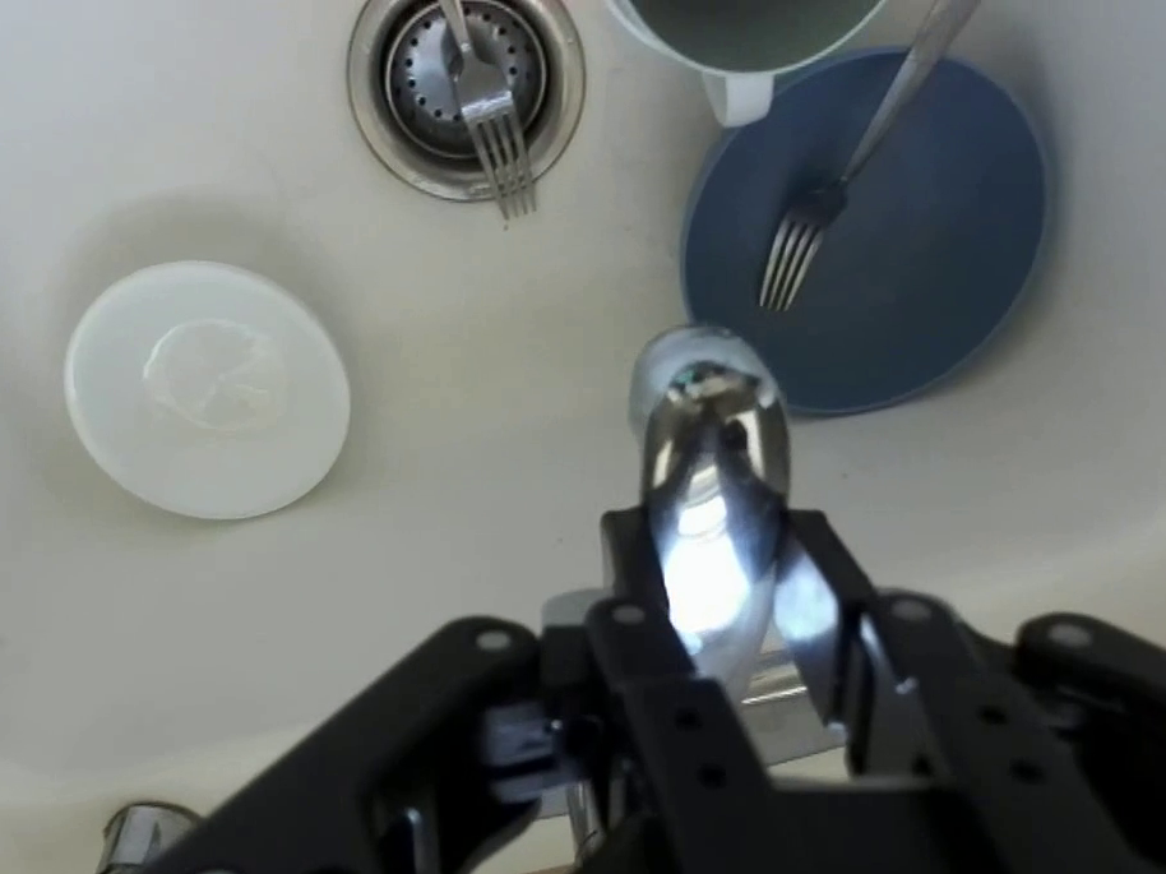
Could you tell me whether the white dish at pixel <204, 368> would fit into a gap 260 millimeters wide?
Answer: yes
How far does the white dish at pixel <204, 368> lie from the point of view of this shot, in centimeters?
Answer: 46.8 centimeters
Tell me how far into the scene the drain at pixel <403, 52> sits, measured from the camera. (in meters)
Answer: 0.438 meters
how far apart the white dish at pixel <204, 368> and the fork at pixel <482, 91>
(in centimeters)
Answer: 19.3 centimeters
